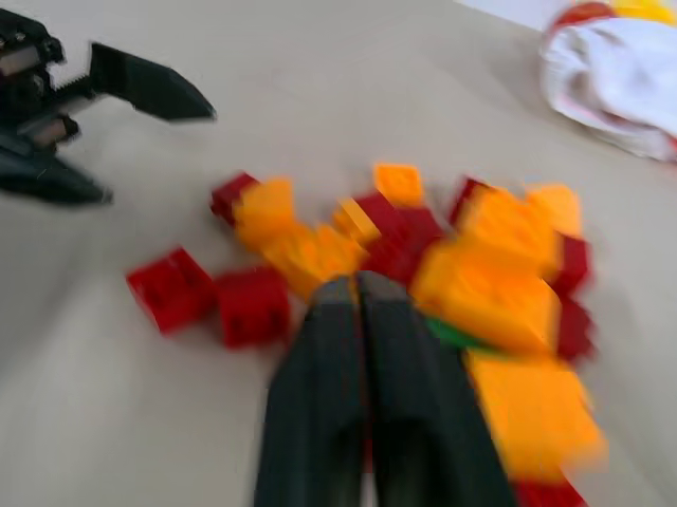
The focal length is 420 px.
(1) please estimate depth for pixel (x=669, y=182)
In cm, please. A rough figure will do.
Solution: 34 centimeters or so.
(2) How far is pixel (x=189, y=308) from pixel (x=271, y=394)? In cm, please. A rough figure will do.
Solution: I get 14 centimeters.
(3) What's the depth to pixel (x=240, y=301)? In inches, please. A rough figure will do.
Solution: About 7 inches.
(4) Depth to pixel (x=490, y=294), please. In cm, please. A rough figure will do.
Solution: It's about 18 centimeters away.
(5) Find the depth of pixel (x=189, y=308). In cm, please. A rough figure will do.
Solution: The camera is 19 centimeters from pixel (x=189, y=308).
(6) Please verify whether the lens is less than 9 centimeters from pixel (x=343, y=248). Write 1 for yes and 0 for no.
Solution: 0
